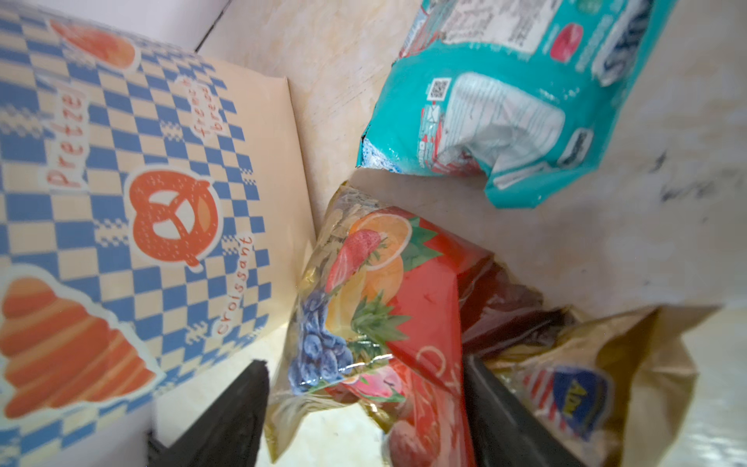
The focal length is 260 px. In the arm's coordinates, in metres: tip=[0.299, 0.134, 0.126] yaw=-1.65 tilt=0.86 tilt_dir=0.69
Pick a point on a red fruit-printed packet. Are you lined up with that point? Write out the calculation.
Red fruit-printed packet: at (398, 287)
Spot straight below the gripper: (380, 365)
Gap right in the image ≈ 0.005 m
Gap up in the image ≈ 0.027 m
Image right, in the arm's axes = (cos(yaw), sin(yaw)) = (cos(-1.65), sin(-1.65)) = (-0.079, -0.997)
Image up, in the arm's axes = (-sin(yaw), cos(yaw)) = (0.997, -0.079)
Move = gap right × image right + gap up × image up = 0.005 × (-0.079, -0.997) + 0.027 × (0.997, -0.079) = (0.027, -0.007) m
Goal = tip + move = (0.299, 0.134) + (0.027, -0.007) = (0.326, 0.127) m
Length of the move = √(0.027² + (-0.007)²) = 0.028 m
Lined up (within 0.02 m)? 0.028 ≥ 0.02, so no
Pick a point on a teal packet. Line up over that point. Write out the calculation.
Teal packet: at (512, 78)
Spot straight below the gripper: (380, 365)
Gap right in the image ≈ 0.040 m
Gap up in the image ≈ 0.128 m
Image right, in the arm's axes = (cos(yaw), sin(yaw)) = (cos(-1.65), sin(-1.65)) = (-0.079, -0.997)
Image up, in the arm's axes = (-sin(yaw), cos(yaw)) = (0.997, -0.079)
Move = gap right × image right + gap up × image up = 0.040 × (-0.079, -0.997) + 0.128 × (0.997, -0.079) = (0.124, -0.050) m
Goal = tip + move = (0.299, 0.134) + (0.124, -0.050) = (0.423, 0.084) m
Length of the move = √(0.124² + (-0.050)²) = 0.134 m
Lined up before moving (within 0.02 m)? 0.134 ≥ 0.02, so no
